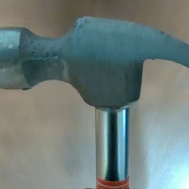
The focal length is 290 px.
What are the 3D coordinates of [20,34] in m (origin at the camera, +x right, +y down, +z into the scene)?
(-0.020, -0.016, 0.081)

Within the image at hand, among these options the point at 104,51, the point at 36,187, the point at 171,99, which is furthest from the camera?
the point at 36,187

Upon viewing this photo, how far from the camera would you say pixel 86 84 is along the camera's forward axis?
0.078 metres

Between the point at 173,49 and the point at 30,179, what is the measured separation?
0.513ft

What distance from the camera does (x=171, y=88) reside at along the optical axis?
0.178 m

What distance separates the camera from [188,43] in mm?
173

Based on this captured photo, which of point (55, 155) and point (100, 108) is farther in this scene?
point (55, 155)

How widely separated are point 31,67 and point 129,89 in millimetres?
27

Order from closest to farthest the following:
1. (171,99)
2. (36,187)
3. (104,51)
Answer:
1. (104,51)
2. (171,99)
3. (36,187)

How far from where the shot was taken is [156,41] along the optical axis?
7.5 cm

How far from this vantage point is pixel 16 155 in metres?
0.201

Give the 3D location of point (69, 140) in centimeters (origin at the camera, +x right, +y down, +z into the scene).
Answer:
(-1.6, 3.0, 19.3)

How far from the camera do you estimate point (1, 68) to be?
0.083 m

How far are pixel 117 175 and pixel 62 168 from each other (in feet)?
0.397

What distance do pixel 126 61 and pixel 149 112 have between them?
0.112 m

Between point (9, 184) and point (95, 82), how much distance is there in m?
0.155

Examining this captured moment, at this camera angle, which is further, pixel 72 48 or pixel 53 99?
pixel 53 99

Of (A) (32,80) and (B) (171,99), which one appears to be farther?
(B) (171,99)

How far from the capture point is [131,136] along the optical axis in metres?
0.186

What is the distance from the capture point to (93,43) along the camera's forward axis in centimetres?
7.5

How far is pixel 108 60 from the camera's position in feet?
0.244

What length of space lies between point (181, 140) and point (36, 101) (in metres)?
0.096

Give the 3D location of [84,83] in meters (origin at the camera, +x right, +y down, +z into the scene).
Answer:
(-0.002, -0.003, 0.078)
